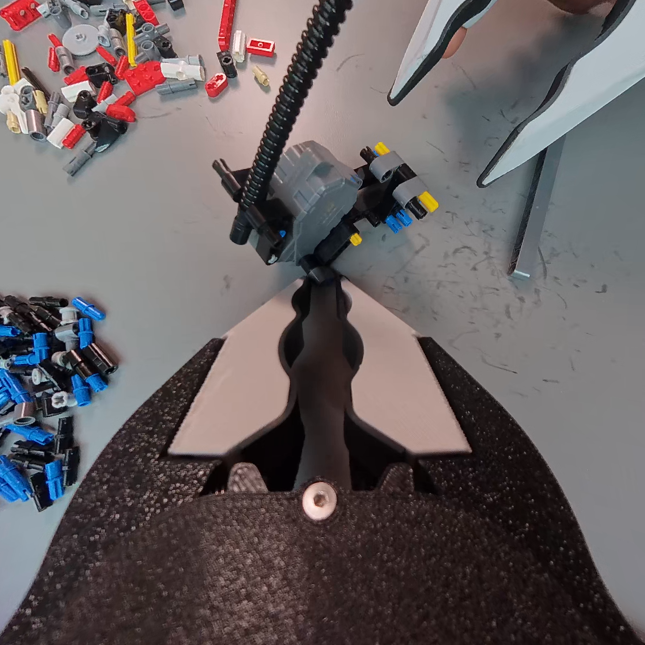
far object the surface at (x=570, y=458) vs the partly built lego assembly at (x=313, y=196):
The surface at (x=570, y=458)
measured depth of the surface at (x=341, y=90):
6.9 inches
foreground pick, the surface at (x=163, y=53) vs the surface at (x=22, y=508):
The surface at (x=22, y=508)
